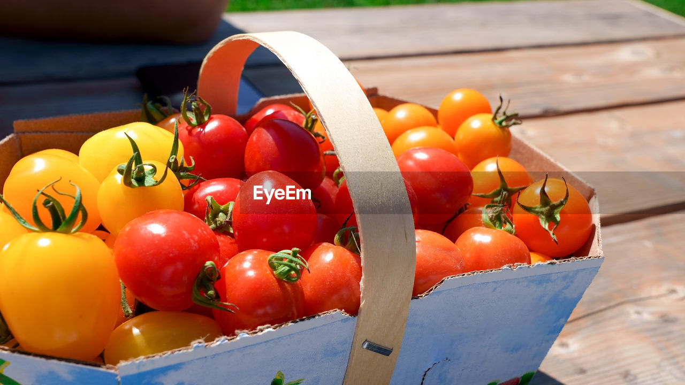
What is the length of the orange tomato at <424, 139> at its widest or tallest, whichever is longer? Answer in millimetres. Roughly is fine. Leave out the unit.
30

Let me know whether the red tomato at <164, 258> exceeds 80 millimetres in width.
nope

Distance of the orange tomato at <424, 139> relative to the red tomato at <164, 258>? Answer in millimetres. Roughly is fine. Leave out the unit.
162

Width of the wooden basket handle at <362, 185> greater than 31 millimetres?
nope

